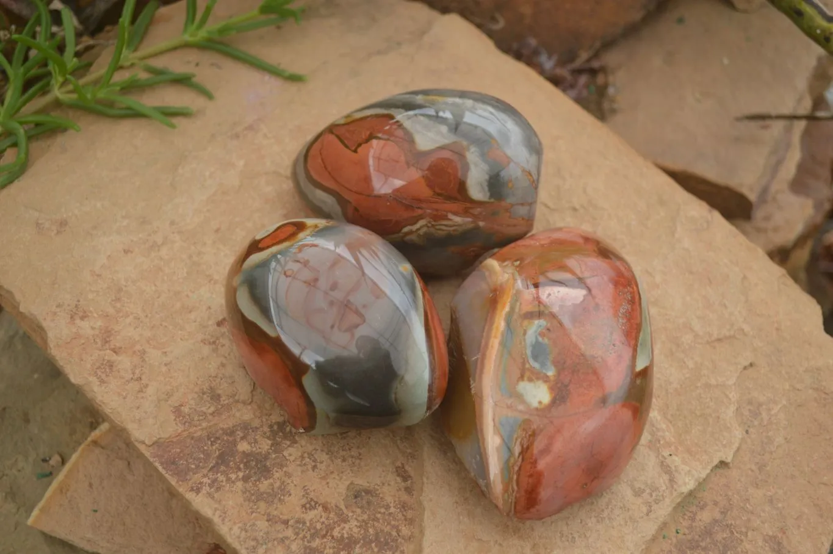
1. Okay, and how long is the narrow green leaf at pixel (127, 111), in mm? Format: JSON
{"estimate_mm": 41}
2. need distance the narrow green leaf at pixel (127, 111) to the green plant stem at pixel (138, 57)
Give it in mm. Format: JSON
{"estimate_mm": 24}
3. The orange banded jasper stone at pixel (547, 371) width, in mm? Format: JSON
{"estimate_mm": 53}
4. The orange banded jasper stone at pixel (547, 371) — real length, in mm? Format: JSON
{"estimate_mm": 75}
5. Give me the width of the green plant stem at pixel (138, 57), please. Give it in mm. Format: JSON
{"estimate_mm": 3}
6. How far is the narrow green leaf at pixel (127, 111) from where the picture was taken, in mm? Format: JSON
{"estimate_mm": 368}
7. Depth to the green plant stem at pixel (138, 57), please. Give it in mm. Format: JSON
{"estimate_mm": 383}
